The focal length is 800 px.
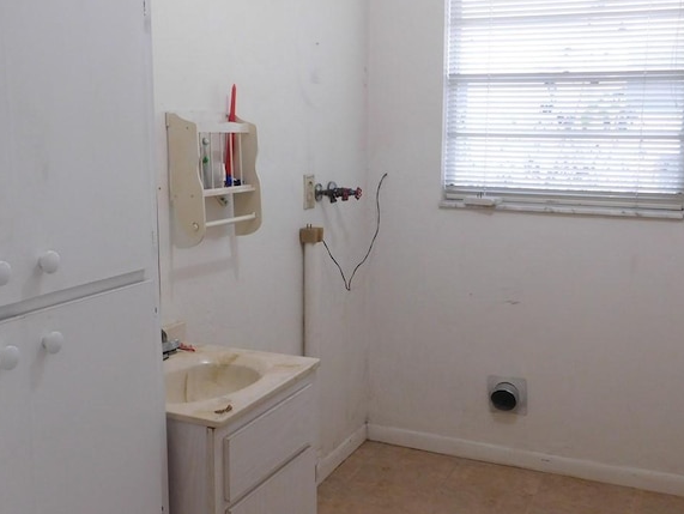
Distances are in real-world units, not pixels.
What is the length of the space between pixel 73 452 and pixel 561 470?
7.70 ft

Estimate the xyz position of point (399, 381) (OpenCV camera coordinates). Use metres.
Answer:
(0.25, 0.55, 3.53)

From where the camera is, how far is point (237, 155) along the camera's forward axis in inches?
94.5

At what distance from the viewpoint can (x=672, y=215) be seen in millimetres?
2973

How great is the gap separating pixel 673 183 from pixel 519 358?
0.91m

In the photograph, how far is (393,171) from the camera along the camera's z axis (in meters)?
3.38

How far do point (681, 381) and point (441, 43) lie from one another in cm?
161

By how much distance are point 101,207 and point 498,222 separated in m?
2.05

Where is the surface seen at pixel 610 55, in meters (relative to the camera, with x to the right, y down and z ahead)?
(1.00, -0.75, 3.00)

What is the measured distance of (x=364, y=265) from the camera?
11.3 ft

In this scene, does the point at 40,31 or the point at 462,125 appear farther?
the point at 462,125

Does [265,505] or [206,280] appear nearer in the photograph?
[265,505]

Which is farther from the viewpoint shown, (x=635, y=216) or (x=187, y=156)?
(x=635, y=216)

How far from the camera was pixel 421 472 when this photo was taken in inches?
129

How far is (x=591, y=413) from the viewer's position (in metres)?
3.22

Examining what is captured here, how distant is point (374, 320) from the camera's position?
11.6ft

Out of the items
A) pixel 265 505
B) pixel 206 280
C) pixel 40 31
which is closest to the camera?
pixel 40 31

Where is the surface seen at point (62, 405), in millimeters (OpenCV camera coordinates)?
(-500, 266, 1428)

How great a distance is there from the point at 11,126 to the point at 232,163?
1.14m

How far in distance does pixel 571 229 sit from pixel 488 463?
1.05 metres

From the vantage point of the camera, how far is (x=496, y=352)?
3327 mm

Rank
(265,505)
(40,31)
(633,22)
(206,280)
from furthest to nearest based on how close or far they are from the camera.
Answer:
(633,22)
(206,280)
(265,505)
(40,31)

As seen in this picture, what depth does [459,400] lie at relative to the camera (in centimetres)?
343
